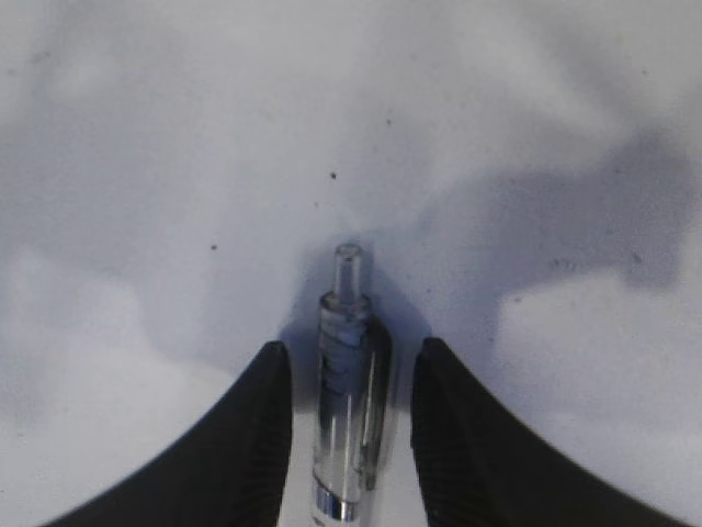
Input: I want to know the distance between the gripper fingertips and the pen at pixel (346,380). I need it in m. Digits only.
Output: 0.01
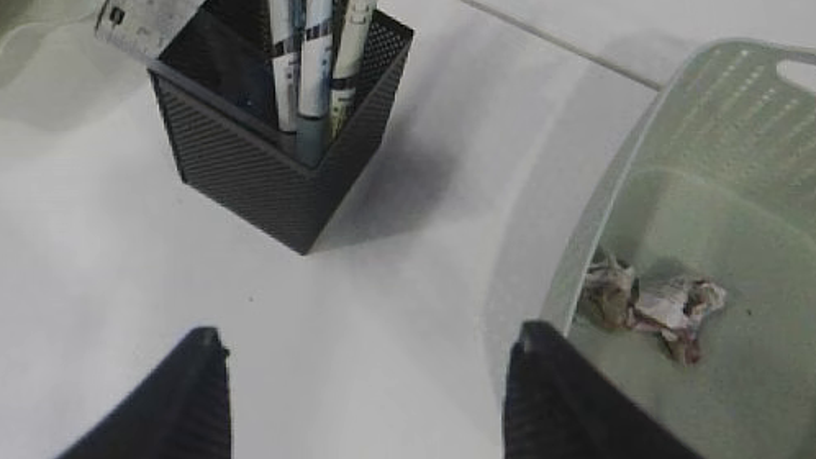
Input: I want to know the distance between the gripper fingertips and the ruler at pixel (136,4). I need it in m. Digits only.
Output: 0.19
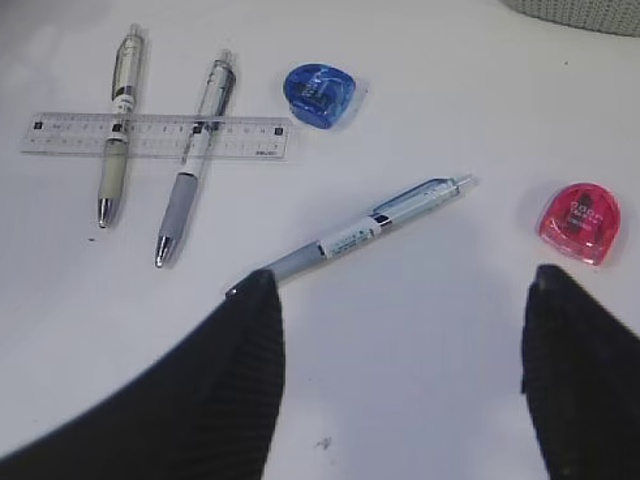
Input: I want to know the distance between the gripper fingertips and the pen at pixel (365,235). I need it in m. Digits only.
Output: 0.23
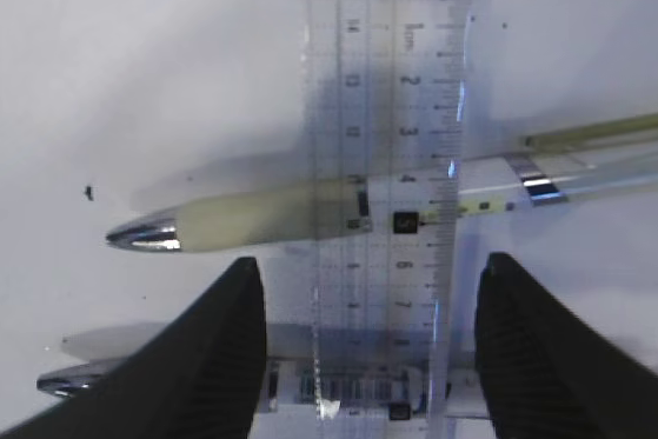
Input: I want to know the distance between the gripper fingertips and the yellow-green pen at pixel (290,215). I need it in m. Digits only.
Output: 0.02
